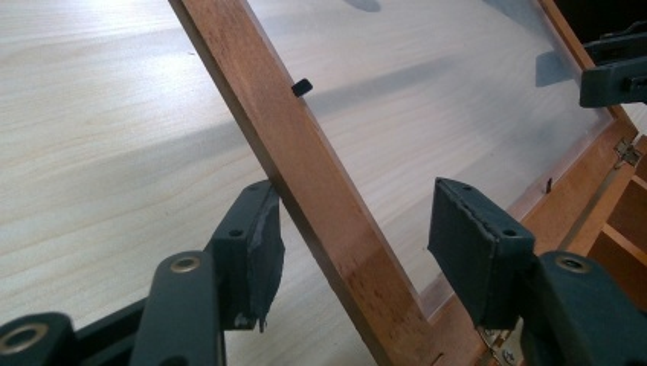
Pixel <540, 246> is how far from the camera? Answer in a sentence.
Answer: The distance from the camera to pixel <540, 246> is 13.1 centimeters.
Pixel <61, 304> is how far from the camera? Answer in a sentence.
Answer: The distance from the camera to pixel <61, 304> is 12.3 centimeters.
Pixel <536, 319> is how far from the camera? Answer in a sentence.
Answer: The distance from the camera to pixel <536, 319> is 6.2 centimeters.
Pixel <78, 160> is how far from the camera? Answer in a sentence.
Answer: The distance from the camera to pixel <78, 160> is 16.1 centimeters.
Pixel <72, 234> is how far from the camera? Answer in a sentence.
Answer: The distance from the camera to pixel <72, 234> is 13.9 centimeters.
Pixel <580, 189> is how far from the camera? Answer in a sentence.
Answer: The distance from the camera to pixel <580, 189> is 17.1 centimeters.
